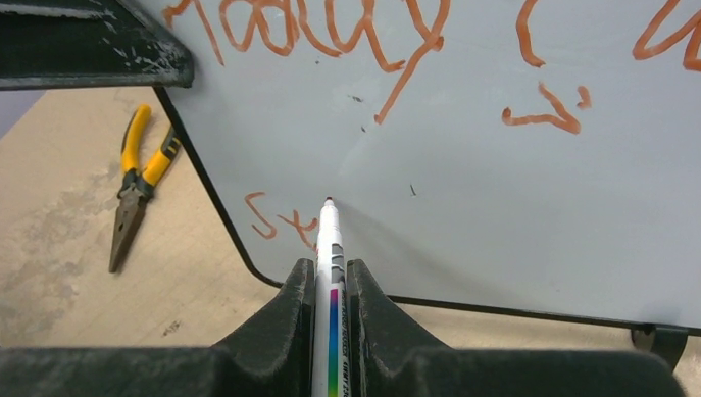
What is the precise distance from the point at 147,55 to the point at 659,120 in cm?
18.3

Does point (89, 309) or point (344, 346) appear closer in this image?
point (344, 346)

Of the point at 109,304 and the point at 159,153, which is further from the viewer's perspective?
the point at 159,153

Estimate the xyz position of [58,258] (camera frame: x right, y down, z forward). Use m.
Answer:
(-0.247, 0.051, 0.362)

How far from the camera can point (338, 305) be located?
12.5 centimetres

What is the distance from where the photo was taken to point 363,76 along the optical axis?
0.541 ft

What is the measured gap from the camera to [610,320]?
8.96 inches

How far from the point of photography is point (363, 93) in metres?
0.17

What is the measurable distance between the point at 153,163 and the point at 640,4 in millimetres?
345

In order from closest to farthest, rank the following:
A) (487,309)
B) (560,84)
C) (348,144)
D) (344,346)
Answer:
1. (344,346)
2. (560,84)
3. (348,144)
4. (487,309)

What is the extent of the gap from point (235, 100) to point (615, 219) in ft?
0.54

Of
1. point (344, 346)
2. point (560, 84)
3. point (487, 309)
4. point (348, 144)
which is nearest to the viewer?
point (344, 346)

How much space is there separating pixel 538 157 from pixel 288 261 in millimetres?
147

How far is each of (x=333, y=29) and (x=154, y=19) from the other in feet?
0.23

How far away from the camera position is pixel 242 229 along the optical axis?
245mm

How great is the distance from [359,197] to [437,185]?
0.121ft

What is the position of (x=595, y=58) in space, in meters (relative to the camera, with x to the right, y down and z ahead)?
(0.077, -0.044, 0.144)

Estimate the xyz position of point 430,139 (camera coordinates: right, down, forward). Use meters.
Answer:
(0.031, -0.023, 0.178)

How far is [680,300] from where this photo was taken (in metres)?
0.21

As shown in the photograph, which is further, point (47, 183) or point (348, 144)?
point (47, 183)

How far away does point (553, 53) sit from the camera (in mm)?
145

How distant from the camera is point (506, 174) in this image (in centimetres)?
18.2

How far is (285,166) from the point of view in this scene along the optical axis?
0.20 m
